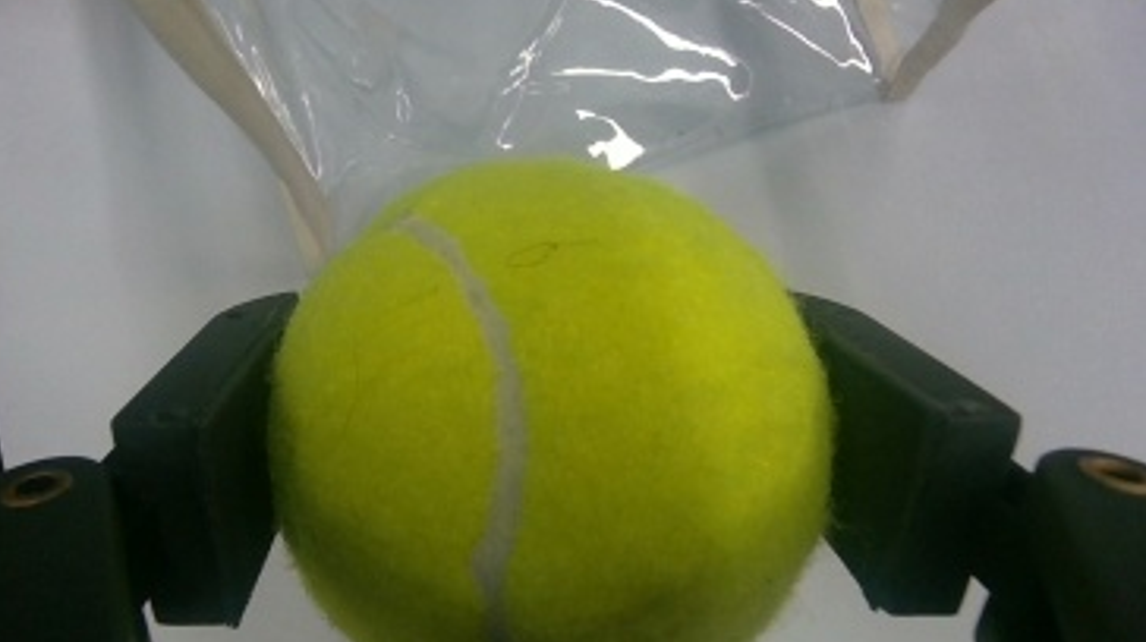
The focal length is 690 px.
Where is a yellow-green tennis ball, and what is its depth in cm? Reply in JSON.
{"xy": [552, 423], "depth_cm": 6.7}
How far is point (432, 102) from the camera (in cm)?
28.6
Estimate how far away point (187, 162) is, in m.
0.293
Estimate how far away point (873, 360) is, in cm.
8.2
